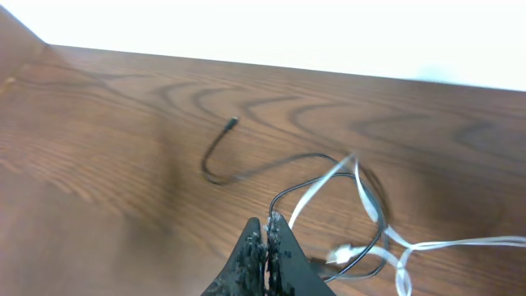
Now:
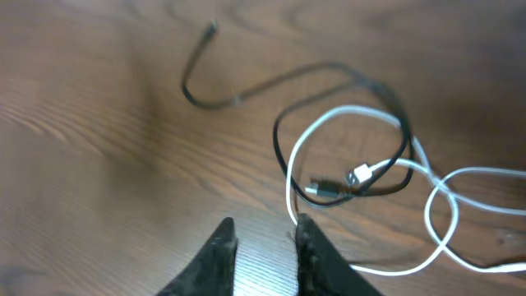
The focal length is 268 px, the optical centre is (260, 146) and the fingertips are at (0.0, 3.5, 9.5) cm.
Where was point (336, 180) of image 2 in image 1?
[326, 253]
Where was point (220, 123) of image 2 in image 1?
[230, 197]
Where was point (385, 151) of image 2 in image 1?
[366, 231]
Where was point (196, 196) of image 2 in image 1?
[204, 260]
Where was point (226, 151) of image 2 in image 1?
[234, 221]
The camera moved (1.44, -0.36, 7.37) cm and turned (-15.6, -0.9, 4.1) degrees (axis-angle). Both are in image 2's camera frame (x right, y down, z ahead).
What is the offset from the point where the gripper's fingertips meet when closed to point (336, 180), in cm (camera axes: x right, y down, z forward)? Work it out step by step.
Same point in image 1: (326, 253)
Lens distortion: small
With the camera's turn undone = (326, 253) rotated by (15.6, 0.9, -4.1) degrees = (331, 171)
Shift in y = 171 - 180 = -9 px, too small to triangulate
Depth: about 28.6 cm
Right of the camera = (x - centre x) * depth / focal length = (336 - 260) * 28.6 / 268 = 8.1 cm
Down from the camera = (y - centre y) * depth / focal length = (180 - 146) * 28.6 / 268 = 3.6 cm
Offset = (right, down, depth) - fingertips = (8.1, 3.6, 28.6) - (0.0, 3.5, 9.5) = (8.1, 0.1, 19.1) cm
Is that point where the fingertips would close? no
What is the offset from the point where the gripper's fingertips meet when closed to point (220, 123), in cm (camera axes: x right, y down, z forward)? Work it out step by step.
Same point in image 1: (230, 197)
Lens distortion: small
With the camera's turn undone = (230, 197) rotated by (15.6, 0.9, -4.1) degrees = (236, 125)
Shift in x = 236 - 220 = 16 px
Pixels from centre = 236 - 260 = -24 px
Depth = (focal length * move right - pixels from centre * move ahead) / shift = (268 * 1.44 - (-24) * 7.37) / 16 = (385.92 - (-176.88)) / 16 = 562.8 / 16 = 35.2 cm
Right of the camera = (x - centre x) * depth / focal length = (220 - 260) * 35.2 / 268 = -5.3 cm
Down from the camera = (y - centre y) * depth / focal length = (123 - 146) * 35.2 / 268 = -3.0 cm
Offset = (right, down, depth) - fingertips = (-5.3, -3.0, 35.2) - (0.0, 3.5, 9.5) = (-5.3, -6.5, 25.7) cm
Is that point where the fingertips would close? no
